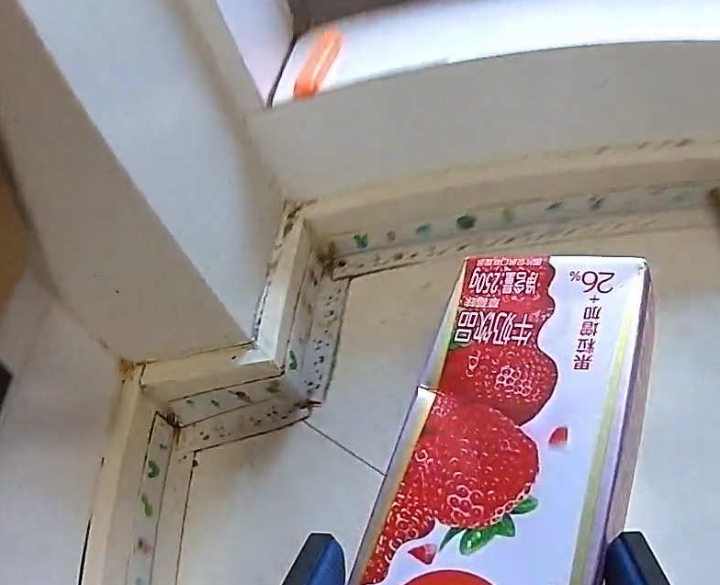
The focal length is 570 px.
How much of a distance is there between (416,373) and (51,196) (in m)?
0.192

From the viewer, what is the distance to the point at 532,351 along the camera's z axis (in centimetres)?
11.5

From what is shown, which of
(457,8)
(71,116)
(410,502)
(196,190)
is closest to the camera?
(410,502)

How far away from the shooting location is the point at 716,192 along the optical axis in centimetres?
28.3

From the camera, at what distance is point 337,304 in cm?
32.8

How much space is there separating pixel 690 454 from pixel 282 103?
263mm

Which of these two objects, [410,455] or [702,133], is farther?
[702,133]

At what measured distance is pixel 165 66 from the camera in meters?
0.236

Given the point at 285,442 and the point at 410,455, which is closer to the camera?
the point at 410,455

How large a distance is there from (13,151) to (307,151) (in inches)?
6.46

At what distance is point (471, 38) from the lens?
0.276 meters

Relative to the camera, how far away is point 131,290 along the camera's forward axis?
25.8cm

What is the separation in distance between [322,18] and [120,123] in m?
0.199

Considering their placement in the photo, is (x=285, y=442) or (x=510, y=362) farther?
(x=285, y=442)

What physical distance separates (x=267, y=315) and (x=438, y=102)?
140 millimetres

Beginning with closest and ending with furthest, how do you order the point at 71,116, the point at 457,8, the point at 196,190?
the point at 71,116
the point at 196,190
the point at 457,8

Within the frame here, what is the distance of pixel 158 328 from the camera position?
0.914 feet

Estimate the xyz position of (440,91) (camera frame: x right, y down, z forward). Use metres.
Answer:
(0.037, -0.105, 0.280)

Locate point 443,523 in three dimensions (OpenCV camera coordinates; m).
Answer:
(0.015, 0.042, 0.097)

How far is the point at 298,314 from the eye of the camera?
1.001ft

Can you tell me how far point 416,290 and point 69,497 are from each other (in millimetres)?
216

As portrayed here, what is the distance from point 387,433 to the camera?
0.864 ft

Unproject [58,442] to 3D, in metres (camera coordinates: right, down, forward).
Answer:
(-0.154, 0.065, 0.249)
